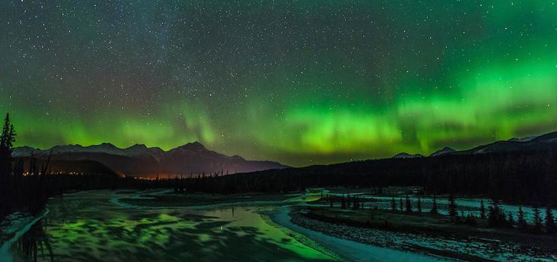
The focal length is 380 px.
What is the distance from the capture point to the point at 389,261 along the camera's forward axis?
954 inches

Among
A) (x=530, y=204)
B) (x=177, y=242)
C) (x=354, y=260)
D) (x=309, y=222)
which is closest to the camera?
(x=354, y=260)

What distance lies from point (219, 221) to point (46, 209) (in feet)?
125

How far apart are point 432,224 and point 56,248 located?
1378 inches

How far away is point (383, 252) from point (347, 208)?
123 ft

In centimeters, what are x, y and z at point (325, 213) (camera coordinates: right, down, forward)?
(678, 1200, 5478)

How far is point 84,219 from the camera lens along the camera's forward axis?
5034cm

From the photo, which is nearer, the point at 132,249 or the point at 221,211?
the point at 132,249

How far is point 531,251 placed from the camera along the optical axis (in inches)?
1017

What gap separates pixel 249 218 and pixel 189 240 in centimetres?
2001

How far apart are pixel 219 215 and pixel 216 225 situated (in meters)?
13.3

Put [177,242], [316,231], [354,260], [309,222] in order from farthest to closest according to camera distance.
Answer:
[309,222] → [316,231] → [177,242] → [354,260]

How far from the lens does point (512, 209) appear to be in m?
68.4

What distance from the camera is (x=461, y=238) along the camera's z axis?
103 ft

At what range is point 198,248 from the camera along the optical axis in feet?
96.0

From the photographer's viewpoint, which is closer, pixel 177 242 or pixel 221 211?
pixel 177 242

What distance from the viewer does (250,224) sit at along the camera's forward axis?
44719mm

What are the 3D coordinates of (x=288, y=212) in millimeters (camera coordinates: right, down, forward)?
(1518, 13033, 60438)

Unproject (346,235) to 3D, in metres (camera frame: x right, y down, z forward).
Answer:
(6.30, 9.71, 35.16)

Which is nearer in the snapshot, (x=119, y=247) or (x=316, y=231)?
(x=119, y=247)

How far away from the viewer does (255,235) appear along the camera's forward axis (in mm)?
36125

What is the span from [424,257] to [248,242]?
14316mm

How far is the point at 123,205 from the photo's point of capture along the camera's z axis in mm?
79062
